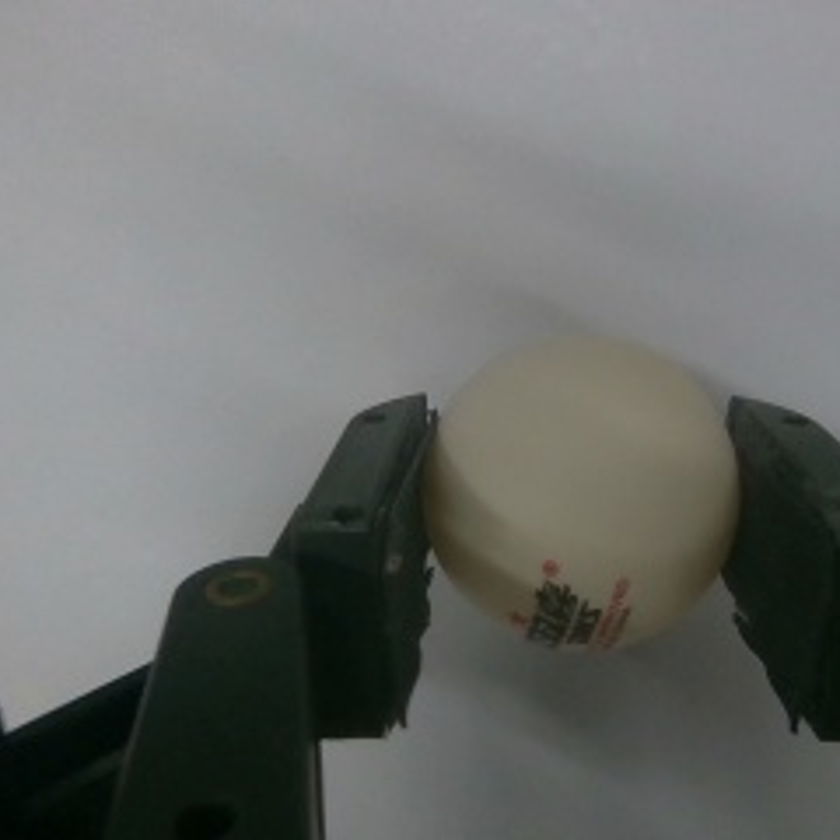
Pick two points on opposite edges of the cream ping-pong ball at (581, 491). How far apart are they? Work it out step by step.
Actual size ≈ 3.8 cm
Edge pixels: (581, 337), (581, 649)
Size in the image = 649 - 337 = 312 px
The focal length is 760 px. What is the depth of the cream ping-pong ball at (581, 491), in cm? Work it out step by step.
Distance from the camera = focal length × actual size / size in the image = 760 × 3.8 / 312 = 9.3 cm
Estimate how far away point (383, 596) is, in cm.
7.4
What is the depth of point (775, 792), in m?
0.119
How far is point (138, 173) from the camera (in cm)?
14.6
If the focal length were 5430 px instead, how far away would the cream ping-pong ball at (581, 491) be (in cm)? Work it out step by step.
Distance from the camera = focal length × actual size / size in the image = 5430 × 3.8 / 312 = 66.1 cm
